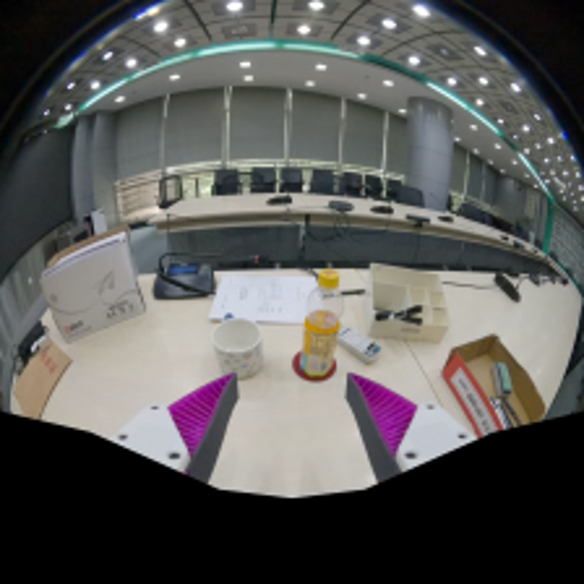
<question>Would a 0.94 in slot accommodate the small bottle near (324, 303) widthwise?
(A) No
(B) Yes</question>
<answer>(A) No</answer>
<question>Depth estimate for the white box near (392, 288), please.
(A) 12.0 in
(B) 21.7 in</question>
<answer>(B) 21.7 in</answer>
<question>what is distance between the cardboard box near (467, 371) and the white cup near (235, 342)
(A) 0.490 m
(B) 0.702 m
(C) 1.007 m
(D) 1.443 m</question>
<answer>(A) 0.490 m</answer>
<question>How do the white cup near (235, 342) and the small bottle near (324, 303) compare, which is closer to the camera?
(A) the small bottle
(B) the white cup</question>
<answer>(A) the small bottle</answer>
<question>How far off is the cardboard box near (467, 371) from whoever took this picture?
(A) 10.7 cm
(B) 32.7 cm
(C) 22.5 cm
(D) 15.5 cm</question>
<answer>(B) 32.7 cm</answer>
